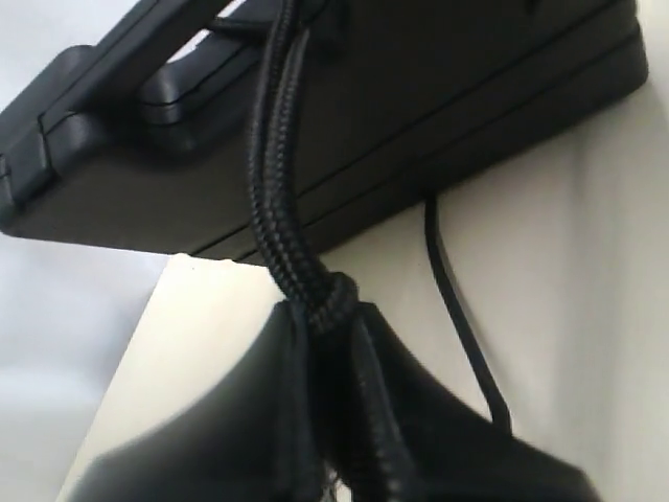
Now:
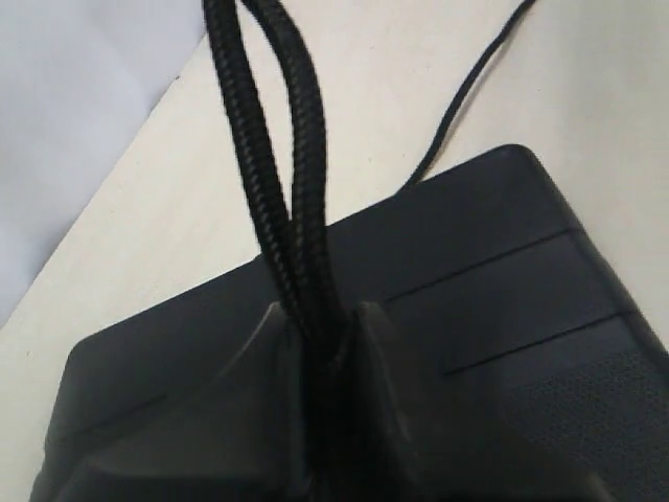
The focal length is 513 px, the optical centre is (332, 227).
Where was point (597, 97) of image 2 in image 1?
out of view
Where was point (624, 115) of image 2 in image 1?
out of view
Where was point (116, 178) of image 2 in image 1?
hidden
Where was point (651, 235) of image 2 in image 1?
out of view
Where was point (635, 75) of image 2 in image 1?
out of view
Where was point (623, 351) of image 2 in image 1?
out of view
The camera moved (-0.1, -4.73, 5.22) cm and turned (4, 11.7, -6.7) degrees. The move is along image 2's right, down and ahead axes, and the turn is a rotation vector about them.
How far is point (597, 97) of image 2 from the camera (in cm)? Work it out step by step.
Match in image 1: out of view, so can't triangulate
Depth by eye ≈ 31.5 cm
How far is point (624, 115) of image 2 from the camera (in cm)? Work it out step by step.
Match in image 1: out of view, so can't triangulate
Depth by eye ≈ 29.7 cm
